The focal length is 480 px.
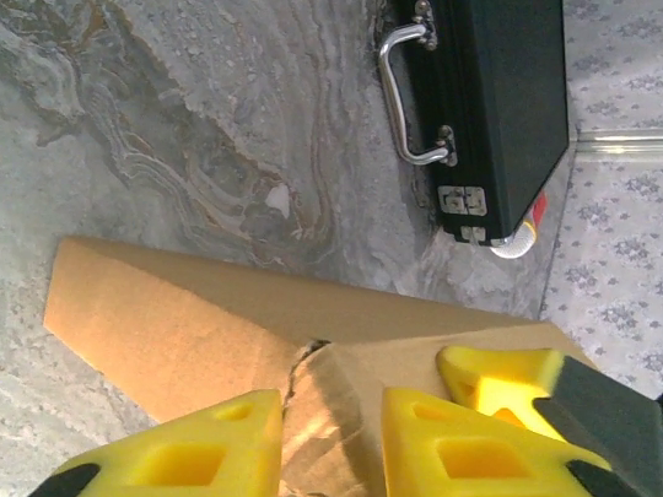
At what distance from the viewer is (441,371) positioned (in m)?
0.156

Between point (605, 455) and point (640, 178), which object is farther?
point (640, 178)

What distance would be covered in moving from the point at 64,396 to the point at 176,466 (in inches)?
6.47

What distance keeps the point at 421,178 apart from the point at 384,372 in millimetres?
309

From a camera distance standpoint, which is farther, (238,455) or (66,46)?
(66,46)

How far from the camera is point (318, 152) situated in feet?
1.025

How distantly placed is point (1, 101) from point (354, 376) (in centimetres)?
16.4

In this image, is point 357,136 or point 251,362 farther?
point 357,136

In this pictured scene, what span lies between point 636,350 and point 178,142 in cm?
76.3

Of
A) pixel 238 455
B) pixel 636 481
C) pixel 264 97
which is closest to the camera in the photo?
pixel 238 455

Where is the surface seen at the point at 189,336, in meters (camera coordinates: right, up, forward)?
(-0.039, -0.024, 0.133)

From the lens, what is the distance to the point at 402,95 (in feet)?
1.243

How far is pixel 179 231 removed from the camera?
0.784ft

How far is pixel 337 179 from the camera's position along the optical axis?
0.330 metres

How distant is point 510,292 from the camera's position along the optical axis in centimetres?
63.3

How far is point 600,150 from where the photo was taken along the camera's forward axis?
2.823ft

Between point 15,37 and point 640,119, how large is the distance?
2.911ft

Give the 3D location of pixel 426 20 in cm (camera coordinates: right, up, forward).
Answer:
(6.8, 16.2, 33.7)

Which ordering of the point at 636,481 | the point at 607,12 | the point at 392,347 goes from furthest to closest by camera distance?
the point at 607,12
the point at 392,347
the point at 636,481

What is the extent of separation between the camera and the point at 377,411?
112 mm

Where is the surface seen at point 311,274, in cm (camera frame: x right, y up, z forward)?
(-1.4, -1.7, 32.1)

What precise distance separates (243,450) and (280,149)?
0.236 meters

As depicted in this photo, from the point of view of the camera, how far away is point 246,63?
0.845ft
